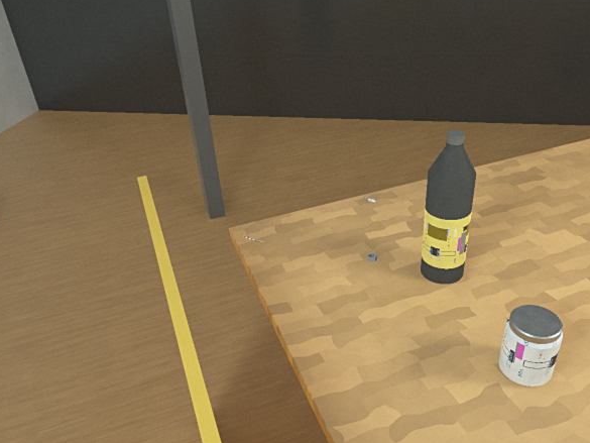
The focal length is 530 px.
dist the spot at pixel x=106, y=263 to the jar at x=531, y=345?
A. 205.4 cm B. 435.6 cm
A.
depth of the bottle at x=448, y=212
A. 99.4 cm B. 158.1 cm C. 62.4 cm D. 39.2 cm
A.
Depth check: is the jar at x=531, y=345 in front of the spot at pixel x=385, y=241 from the camera's point of view?
A. Yes B. No
A.
What's the depth of the spot at pixel x=400, y=199 in this frame?
A. 138.1 cm B. 285.9 cm C. 66.7 cm D. 32.2 cm
A.
